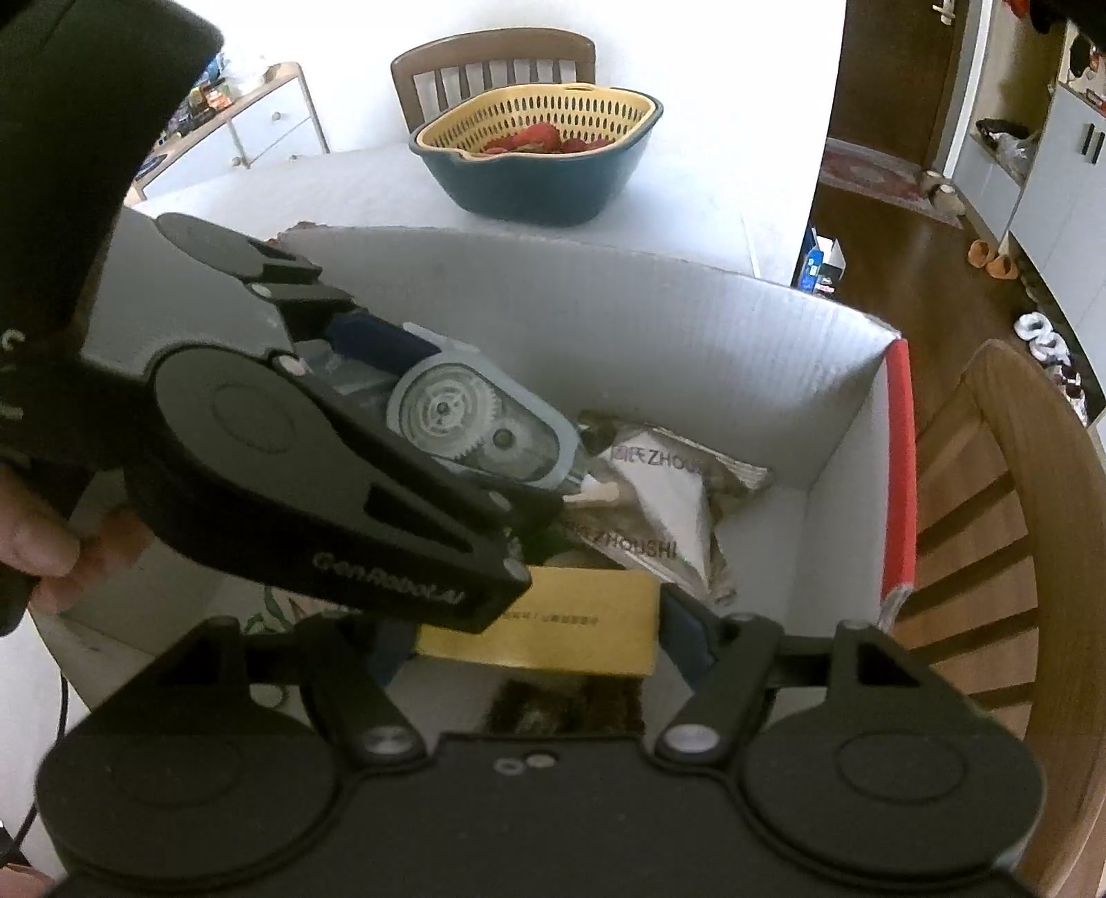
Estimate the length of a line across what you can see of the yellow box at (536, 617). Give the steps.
Real size ≈ 2.6 cm
Edge pixels: (534, 671), (539, 566)
Size in the image = sqrt((539 - 534)^2 + (671 - 566)^2) = 105 px
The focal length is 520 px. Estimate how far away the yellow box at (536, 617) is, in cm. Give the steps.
Distance from the camera = focal length * real size / size in the image = 520 * 2.6 / 105 = 12.9 cm
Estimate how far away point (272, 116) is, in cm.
88.1
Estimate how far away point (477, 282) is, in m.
0.199
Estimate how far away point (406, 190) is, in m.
0.419
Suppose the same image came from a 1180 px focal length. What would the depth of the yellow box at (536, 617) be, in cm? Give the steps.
Distance from the camera = focal length * real size / size in the image = 1180 * 2.6 / 105 = 29.2 cm
